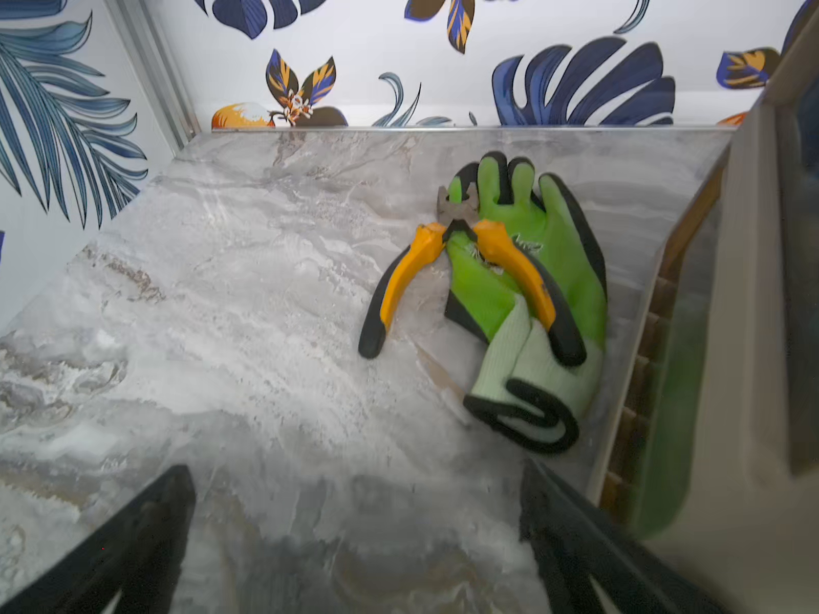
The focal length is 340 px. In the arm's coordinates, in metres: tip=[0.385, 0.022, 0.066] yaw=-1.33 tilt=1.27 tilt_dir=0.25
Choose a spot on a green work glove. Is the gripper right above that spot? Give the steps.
Green work glove: at (528, 397)
Where the gripper would land: (367, 539)
Offset right in the picture ~ 0.070 m
Offset up in the picture ~ 0.042 m
Picture right, in the arm's axes = (cos(yaw), sin(yaw)) = (cos(-1.33), sin(-1.33)) = (0.238, -0.971)
Picture up, in the arm's axes = (-sin(yaw), cos(yaw)) = (0.971, 0.238)
Move = offset right * picture right + offset up * picture up = 0.070 * (0.238, -0.971) + 0.042 * (0.971, 0.238) = (0.057, -0.058) m
New position = tip + move = (0.385, 0.022) + (0.057, -0.058) = (0.442, -0.036) m
Length of the move = sqrt(0.057**2 + (-0.058)**2) = 0.081 m
Lined up (within 0.02 m)? 0.081 >= 0.02, so no
